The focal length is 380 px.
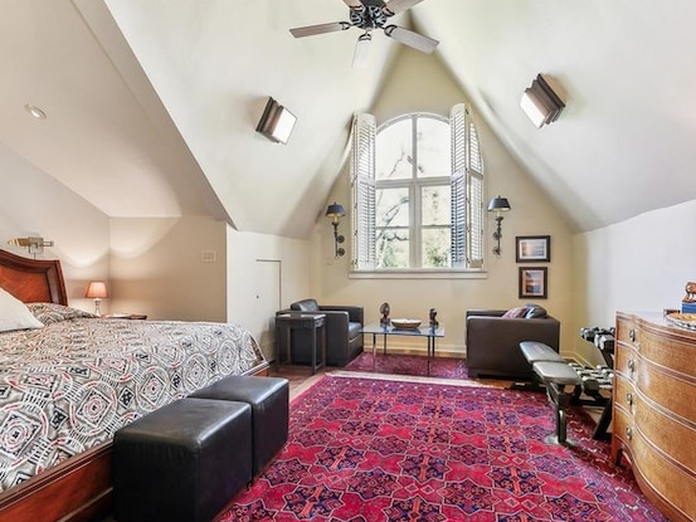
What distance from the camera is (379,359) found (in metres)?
5.04

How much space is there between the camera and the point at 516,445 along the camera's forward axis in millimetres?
2544

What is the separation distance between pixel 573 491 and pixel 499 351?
2.06m

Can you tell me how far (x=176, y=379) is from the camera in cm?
239

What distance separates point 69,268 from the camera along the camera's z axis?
405 cm

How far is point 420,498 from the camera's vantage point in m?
2.00

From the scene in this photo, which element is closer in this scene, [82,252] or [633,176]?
[633,176]

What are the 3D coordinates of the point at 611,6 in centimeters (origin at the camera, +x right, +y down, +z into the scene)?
(137, -132, 192)

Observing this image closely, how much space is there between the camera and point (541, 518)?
1.81 meters

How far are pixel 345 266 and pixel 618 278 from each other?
354 cm

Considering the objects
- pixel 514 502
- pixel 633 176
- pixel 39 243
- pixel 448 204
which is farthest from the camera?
pixel 448 204

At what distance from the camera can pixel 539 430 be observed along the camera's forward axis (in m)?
2.77

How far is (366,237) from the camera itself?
5.60 m

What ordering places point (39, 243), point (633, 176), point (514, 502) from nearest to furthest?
point (514, 502) < point (633, 176) < point (39, 243)

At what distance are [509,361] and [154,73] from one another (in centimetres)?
409

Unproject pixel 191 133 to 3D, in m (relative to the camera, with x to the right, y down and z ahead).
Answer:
(-1.27, -1.04, 3.15)

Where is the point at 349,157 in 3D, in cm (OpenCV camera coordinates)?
(3, -156, 575)

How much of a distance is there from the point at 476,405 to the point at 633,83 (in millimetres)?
2636

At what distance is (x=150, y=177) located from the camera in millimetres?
3815

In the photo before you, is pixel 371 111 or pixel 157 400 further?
pixel 371 111

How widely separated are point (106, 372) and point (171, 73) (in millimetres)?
2087

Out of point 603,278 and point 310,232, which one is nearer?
point 603,278

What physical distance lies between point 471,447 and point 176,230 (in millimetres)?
3609
